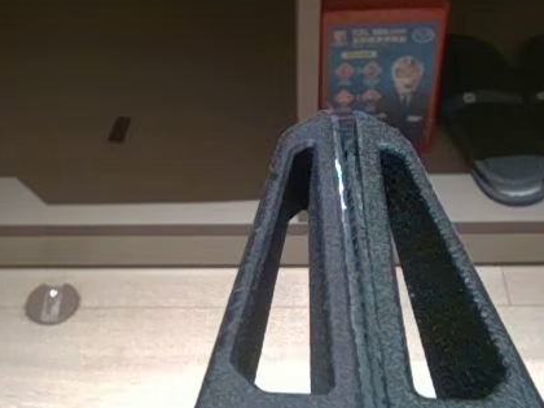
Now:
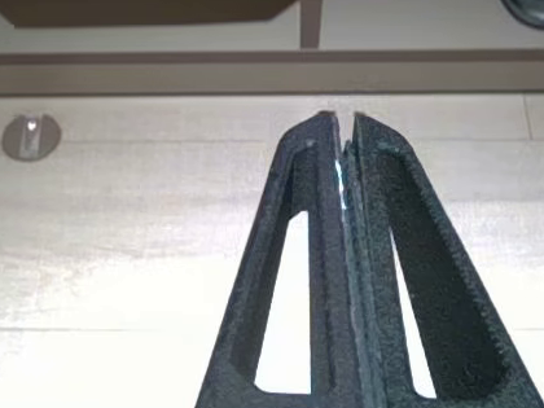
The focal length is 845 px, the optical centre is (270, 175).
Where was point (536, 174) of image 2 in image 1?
[516, 335]
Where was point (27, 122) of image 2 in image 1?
[49, 290]
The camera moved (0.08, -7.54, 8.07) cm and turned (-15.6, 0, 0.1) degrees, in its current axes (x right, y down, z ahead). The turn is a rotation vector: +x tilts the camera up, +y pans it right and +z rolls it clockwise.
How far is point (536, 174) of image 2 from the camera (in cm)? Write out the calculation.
In image 1: (516, 335)
Lens distortion: small
Without the rotation = (516, 335) rotated by (15.6, 0, -0.1) degrees = (513, 102)
Disparity in y = 102 - 174 = -72 px
Pixels from centre = 102 - 175 = -73 px
Depth = (focal length × move down - pixels from centre × move ahead) / disparity = (845 × (-7.54) - (-73) × 8.07) / (-72) = (-6371.3 - (-589.11)) / (-72) = -5782.19 / (-72) = 80.3 cm
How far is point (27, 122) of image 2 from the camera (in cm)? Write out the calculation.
In image 1: (49, 290)
Lens distortion: small
Without the rotation = (49, 290) rotated by (15.6, 0, -0.1) degrees = (49, 59)
Disparity in y = 59 - 122 = -63 px
Pixels from centre = 59 - 175 = -116 px
Depth = (focal length × move down - pixels from centre × move ahead) / disparity = (845 × (-7.54) - (-116) × 8.07) / (-63) = (-6371.3 - (-936.12)) / (-63) = -5435.18 / (-63) = 86.3 cm
